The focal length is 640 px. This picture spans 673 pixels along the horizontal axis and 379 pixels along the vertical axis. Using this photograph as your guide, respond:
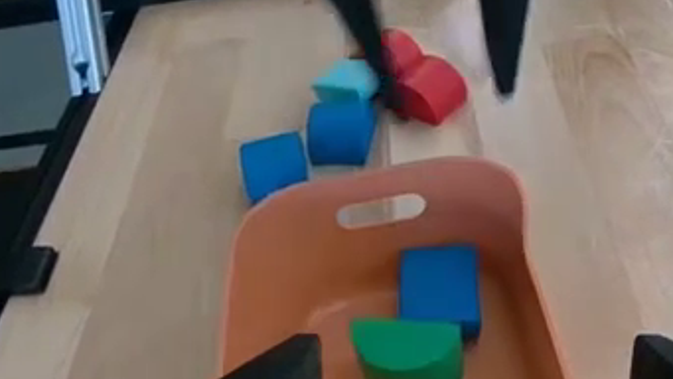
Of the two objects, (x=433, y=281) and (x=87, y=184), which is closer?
(x=433, y=281)

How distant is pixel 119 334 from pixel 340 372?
10.2 centimetres

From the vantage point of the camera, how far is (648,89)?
0.328 meters

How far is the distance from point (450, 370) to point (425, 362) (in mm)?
12

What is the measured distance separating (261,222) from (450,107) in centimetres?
15.2

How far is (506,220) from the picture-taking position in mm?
226

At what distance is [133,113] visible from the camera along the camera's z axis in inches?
16.02

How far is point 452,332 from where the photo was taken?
0.215 m

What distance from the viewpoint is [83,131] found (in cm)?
40.3

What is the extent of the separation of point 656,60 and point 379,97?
156 mm

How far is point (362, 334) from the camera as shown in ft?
0.745

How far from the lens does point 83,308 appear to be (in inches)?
11.71

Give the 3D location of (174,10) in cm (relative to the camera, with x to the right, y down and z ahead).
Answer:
(-11.5, -12.8, 49.7)

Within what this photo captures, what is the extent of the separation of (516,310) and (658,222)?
0.084 metres

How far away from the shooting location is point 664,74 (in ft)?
1.097

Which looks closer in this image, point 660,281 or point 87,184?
point 660,281

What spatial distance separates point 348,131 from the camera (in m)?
0.322

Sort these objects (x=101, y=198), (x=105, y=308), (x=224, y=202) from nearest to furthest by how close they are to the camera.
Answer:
(x=105, y=308), (x=224, y=202), (x=101, y=198)

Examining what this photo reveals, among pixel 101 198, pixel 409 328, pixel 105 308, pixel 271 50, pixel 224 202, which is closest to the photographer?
pixel 409 328

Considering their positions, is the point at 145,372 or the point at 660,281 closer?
the point at 660,281

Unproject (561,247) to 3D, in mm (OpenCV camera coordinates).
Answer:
(96, 25, 265)

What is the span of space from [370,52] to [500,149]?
0.437 ft

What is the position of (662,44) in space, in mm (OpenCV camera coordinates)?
(186, -84, 354)
